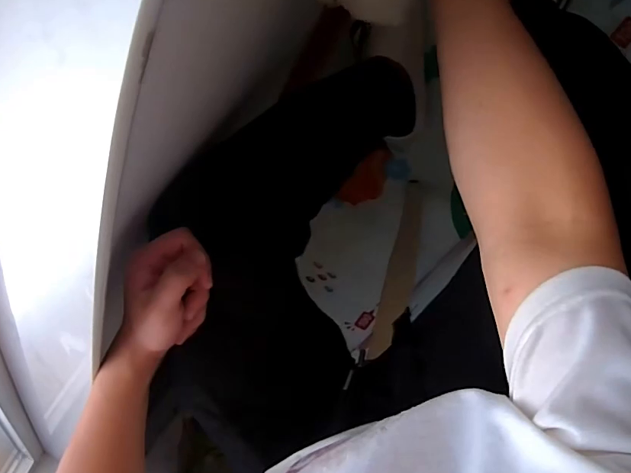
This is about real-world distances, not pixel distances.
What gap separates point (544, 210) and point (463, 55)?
0.364 feet

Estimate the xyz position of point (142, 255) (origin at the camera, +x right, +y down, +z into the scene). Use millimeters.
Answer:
(-133, 14, 342)

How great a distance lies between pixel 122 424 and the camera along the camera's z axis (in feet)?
1.087

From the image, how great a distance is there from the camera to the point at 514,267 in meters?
0.233

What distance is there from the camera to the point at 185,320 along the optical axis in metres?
0.351

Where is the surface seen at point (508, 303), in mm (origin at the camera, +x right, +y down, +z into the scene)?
(100, 35, 228)

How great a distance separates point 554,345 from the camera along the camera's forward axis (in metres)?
0.189

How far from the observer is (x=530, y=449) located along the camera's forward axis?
172 mm

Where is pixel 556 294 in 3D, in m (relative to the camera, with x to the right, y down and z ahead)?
(0.113, 0.027, 0.197)

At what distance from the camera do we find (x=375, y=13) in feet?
1.101

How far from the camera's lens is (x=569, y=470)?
0.487 feet

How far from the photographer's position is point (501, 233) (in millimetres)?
248

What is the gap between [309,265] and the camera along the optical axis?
1.072m
